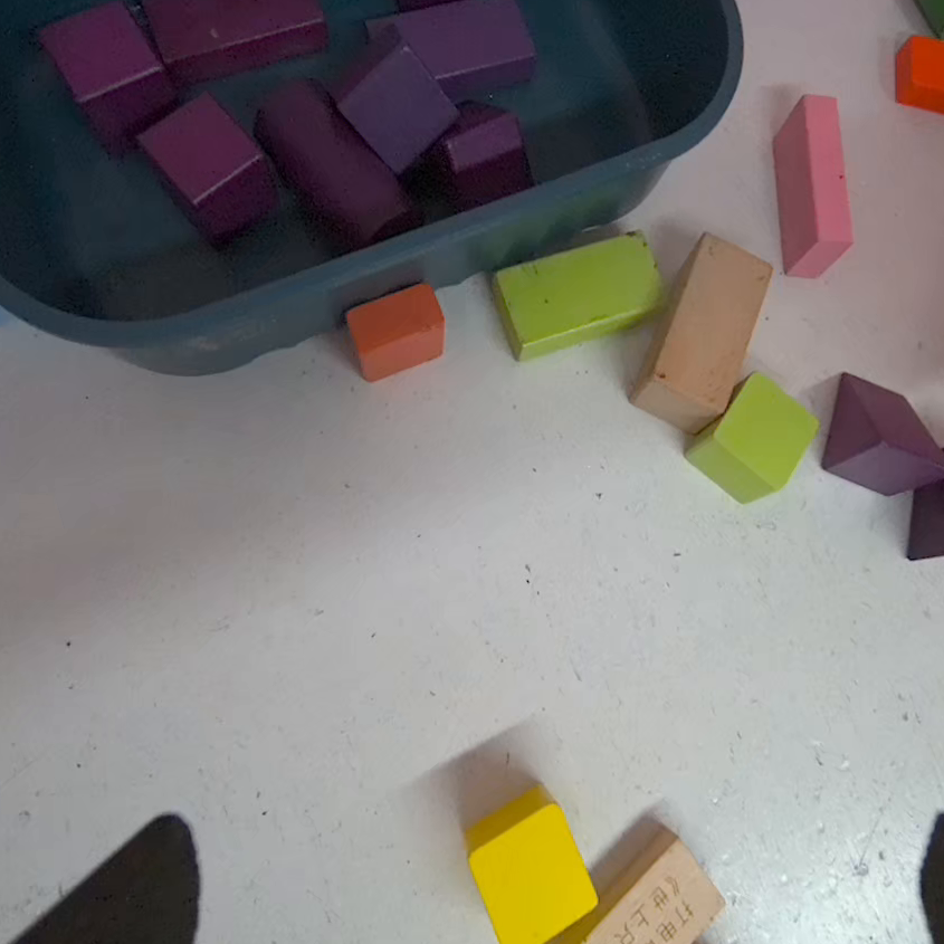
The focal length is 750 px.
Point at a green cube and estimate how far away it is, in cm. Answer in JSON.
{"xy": [752, 445], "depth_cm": 25.4}
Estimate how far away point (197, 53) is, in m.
0.265
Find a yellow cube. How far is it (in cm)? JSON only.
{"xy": [522, 850], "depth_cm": 21.2}
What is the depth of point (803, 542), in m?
0.280
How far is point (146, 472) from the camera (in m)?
0.245
